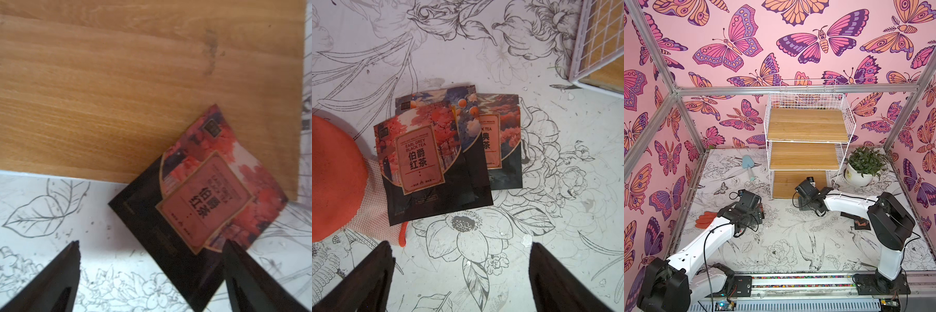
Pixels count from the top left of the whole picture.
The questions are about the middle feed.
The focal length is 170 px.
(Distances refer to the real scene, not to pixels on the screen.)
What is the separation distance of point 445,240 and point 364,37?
204 mm

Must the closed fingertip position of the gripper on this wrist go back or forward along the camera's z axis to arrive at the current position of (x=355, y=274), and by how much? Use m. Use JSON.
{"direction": "back", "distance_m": 0.027}

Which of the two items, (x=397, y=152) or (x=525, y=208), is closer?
(x=397, y=152)

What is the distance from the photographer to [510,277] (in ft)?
0.581

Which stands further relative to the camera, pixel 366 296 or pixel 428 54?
pixel 428 54

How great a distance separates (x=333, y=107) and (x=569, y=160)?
239 mm

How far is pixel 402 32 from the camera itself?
0.169 metres

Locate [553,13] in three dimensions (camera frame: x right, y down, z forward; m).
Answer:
(0.087, -0.137, 0.180)

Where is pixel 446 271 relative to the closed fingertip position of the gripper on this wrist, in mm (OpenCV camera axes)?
(-18, 58, 77)

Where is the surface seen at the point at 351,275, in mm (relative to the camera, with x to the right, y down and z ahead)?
(-47, 45, 69)

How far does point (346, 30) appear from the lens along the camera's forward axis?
0.542 feet

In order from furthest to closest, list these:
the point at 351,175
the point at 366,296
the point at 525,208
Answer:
the point at 525,208, the point at 351,175, the point at 366,296

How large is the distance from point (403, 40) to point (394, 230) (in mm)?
171

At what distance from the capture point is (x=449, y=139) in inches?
6.04

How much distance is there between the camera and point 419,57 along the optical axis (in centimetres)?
17.1

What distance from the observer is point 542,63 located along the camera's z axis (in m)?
0.179

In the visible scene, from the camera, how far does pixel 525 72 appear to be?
0.584ft

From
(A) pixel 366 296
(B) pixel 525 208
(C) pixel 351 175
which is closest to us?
(A) pixel 366 296

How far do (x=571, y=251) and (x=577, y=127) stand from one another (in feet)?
0.385

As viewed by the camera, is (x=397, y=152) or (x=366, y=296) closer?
(x=366, y=296)

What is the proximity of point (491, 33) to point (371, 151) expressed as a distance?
0.535ft

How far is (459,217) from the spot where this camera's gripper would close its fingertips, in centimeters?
7.9

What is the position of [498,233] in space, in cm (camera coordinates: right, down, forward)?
(3.0, 7.2, 17.6)

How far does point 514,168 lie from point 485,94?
7.5 cm

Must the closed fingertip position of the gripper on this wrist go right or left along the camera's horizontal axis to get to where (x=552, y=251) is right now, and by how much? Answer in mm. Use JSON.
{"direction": "right", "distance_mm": 88}

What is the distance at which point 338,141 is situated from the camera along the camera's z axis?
0.153m

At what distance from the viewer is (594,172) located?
183 millimetres
